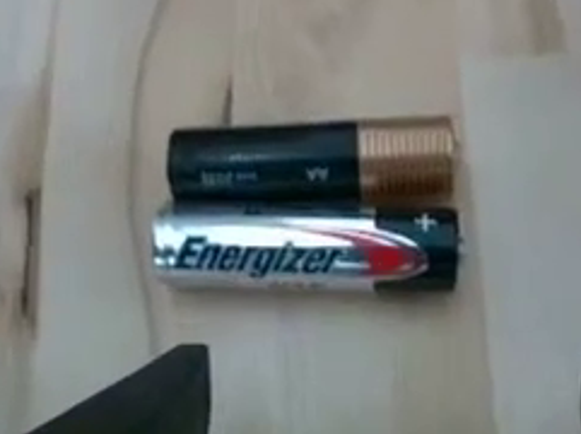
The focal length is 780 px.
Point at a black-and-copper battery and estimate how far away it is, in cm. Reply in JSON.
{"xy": [377, 162], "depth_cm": 12.9}
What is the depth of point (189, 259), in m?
0.126
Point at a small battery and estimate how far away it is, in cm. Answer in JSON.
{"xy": [227, 247], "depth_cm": 12.6}
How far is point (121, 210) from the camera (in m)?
0.141
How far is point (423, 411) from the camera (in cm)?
12.5
